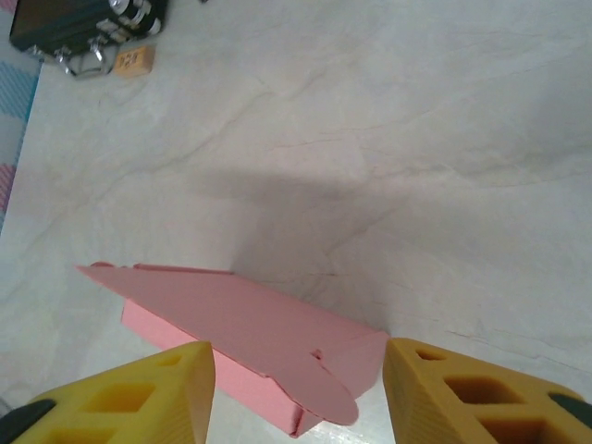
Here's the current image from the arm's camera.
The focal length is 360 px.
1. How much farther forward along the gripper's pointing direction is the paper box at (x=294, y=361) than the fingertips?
Close to 4.9 cm.
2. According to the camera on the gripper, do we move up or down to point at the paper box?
Down, as the camera sees it.
